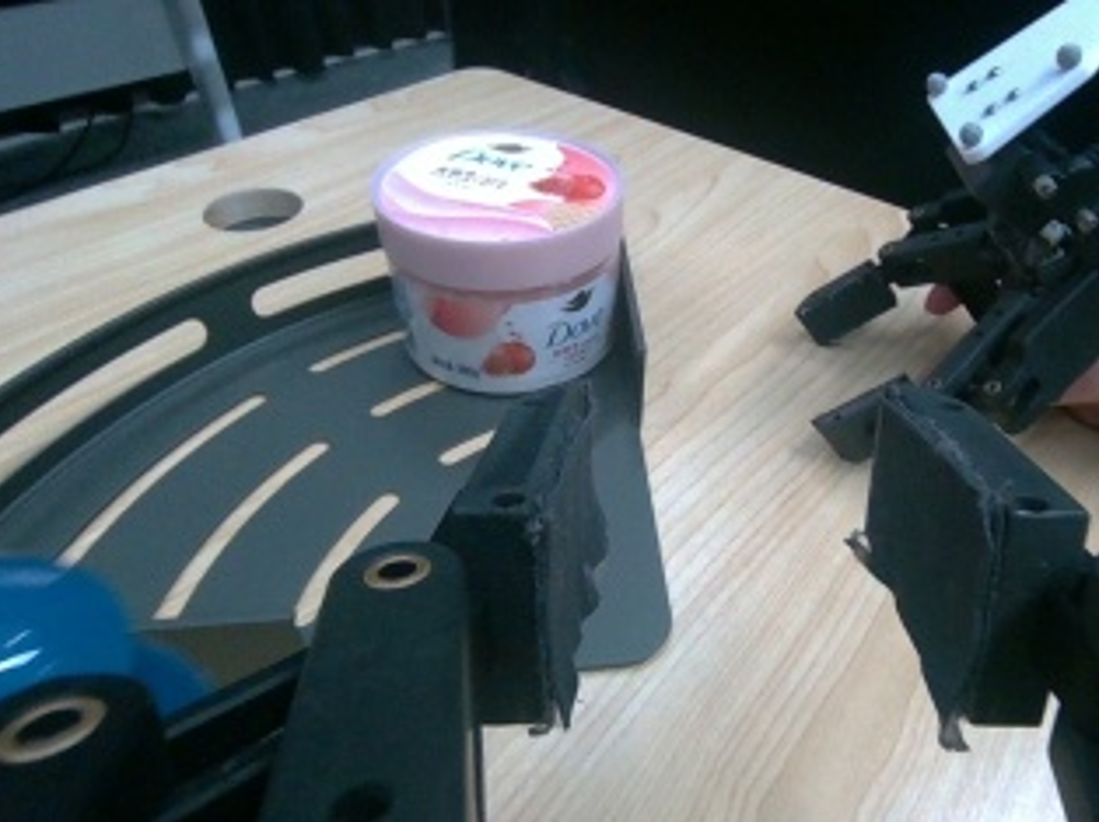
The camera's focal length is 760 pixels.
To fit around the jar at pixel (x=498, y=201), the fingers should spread 0.08 m.
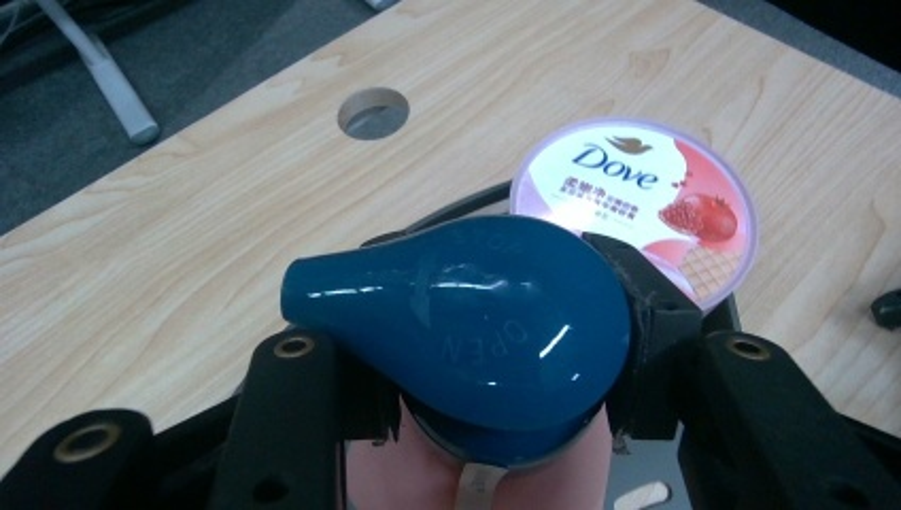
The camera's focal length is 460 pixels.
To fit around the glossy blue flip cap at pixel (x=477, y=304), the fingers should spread 0.03 m.
